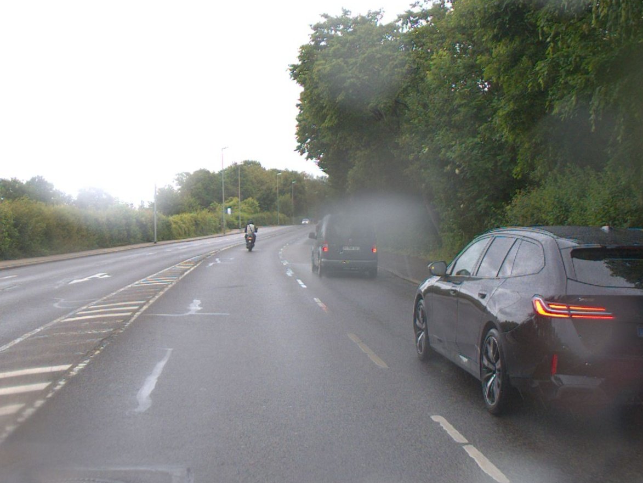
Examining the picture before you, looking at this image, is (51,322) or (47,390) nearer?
(47,390)

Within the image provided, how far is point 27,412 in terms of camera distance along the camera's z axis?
7005mm

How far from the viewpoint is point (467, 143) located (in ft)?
88.4

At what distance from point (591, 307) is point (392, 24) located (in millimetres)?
31342

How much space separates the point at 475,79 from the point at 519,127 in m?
7.67

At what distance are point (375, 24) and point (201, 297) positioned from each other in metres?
18.6

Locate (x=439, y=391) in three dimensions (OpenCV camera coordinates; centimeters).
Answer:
(111, 134, 854)

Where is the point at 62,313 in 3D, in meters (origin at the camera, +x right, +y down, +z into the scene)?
(-4.49, 1.18, 15.09)

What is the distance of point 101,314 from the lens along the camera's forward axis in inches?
573

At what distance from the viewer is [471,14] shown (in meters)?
19.1

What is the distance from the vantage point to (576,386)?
6.16 meters

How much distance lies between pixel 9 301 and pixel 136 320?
499 centimetres

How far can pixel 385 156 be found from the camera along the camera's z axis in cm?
3599

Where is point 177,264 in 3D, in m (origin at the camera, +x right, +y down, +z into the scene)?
(-5.16, 0.80, 31.44)

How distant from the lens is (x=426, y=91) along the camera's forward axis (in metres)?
31.9

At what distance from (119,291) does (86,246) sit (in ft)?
112

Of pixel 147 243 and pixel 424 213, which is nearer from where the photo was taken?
pixel 424 213

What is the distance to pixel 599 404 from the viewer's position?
6.14 metres

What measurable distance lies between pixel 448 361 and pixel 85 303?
9.34 meters

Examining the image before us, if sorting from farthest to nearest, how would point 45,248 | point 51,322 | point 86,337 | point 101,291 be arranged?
point 45,248 → point 101,291 → point 51,322 → point 86,337

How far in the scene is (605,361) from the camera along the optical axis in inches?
242

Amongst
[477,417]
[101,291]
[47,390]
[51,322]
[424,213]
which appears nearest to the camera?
[477,417]

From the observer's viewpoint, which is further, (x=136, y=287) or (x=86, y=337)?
(x=136, y=287)
